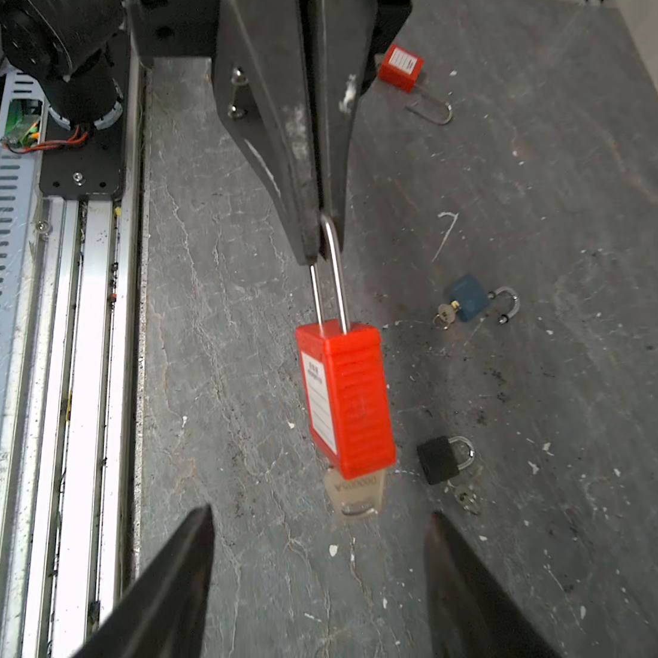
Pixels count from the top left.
[request] Shifting the gripper to the camera's right: is that moving closer to the blue lock at (x=468, y=305)?
[reply] yes
[request] For the longest reach from an image edge to the black lock at (x=440, y=459), should the arm enter from the left or right edge?
[reply] left
[request] If a gradient fades the image to black at its bottom edge, which of the blue lock at (x=468, y=305) or the black lock at (x=440, y=459) would be dimmed more?
[reply] the black lock
[request] If the gripper must move toward the blue lock at (x=468, y=305), should it shift left or right in the camera image?
[reply] right
[request] Would nudging the black lock at (x=440, y=459) a little to the right in the camera's view make the gap between the black lock at (x=440, y=459) and the gripper smaller or larger?
[reply] larger
